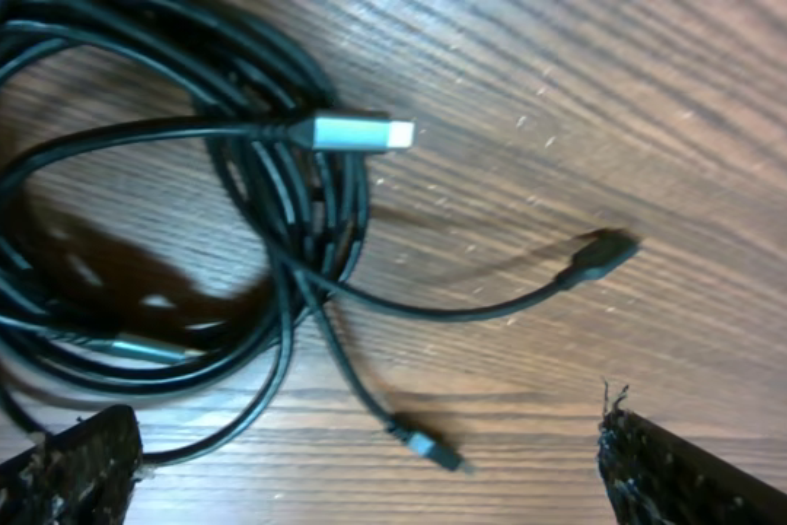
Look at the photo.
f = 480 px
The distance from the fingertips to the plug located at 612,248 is 12 centimetres.
